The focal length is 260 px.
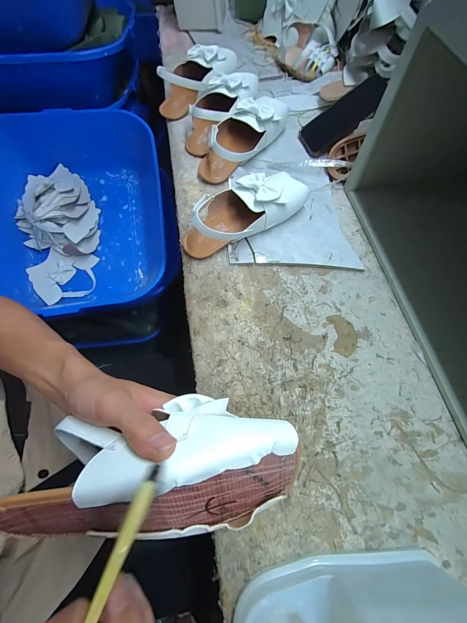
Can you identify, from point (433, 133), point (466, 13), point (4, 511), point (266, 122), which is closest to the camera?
point (4, 511)

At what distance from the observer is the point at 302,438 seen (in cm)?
31.7

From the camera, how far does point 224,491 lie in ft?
0.604

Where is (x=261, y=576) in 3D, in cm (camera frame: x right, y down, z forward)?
(2.8, 25.9, 25.8)

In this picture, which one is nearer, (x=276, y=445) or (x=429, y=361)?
(x=276, y=445)

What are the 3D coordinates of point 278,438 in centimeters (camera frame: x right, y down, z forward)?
(3.1, 8.7, 18.2)

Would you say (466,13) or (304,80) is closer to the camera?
(466,13)

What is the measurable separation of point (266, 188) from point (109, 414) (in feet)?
1.133

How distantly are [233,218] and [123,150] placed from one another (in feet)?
2.067

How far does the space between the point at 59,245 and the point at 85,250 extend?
84 mm

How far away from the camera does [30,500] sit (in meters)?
0.168

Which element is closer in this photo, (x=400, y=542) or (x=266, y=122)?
(x=400, y=542)

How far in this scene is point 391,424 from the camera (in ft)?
1.056

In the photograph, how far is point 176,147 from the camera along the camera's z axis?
0.511 m

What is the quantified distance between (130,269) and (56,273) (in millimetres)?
211

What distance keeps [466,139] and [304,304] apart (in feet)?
1.055

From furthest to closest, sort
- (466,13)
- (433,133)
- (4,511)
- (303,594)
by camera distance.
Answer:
(433,133) → (466,13) → (303,594) → (4,511)

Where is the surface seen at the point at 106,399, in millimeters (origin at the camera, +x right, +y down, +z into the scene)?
(-97, 66, 200)

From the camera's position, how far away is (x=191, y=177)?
18.98 inches

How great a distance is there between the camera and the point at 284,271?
1.339 feet

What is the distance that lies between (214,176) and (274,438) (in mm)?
446

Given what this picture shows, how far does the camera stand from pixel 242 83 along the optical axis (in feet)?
1.583

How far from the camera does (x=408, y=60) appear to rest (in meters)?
0.291
